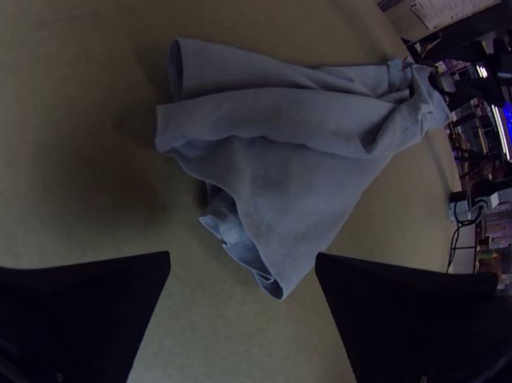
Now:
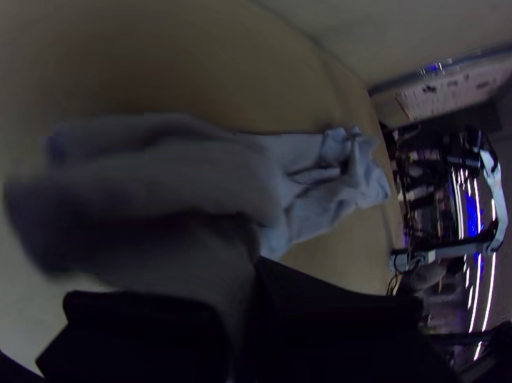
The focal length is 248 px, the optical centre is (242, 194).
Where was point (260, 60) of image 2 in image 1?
[201, 4]
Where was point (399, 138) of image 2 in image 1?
[422, 49]
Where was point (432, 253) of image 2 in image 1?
[494, 196]
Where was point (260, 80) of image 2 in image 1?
[206, 35]
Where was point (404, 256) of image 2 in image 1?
[464, 202]
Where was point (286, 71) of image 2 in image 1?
[256, 5]
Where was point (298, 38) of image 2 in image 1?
out of view
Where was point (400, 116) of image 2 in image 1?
[418, 28]
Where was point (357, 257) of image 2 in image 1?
[413, 235]
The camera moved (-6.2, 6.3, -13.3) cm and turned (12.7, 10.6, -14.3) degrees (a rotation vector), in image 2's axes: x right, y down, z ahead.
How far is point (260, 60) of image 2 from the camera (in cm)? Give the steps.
Match in image 1: (201, 4)
Lens distortion: too large to triangulate
Depth ≈ 34.5 cm
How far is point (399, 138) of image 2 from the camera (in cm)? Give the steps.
Match in image 1: (422, 49)
Lens distortion: too large to triangulate
Depth ≈ 313.5 cm
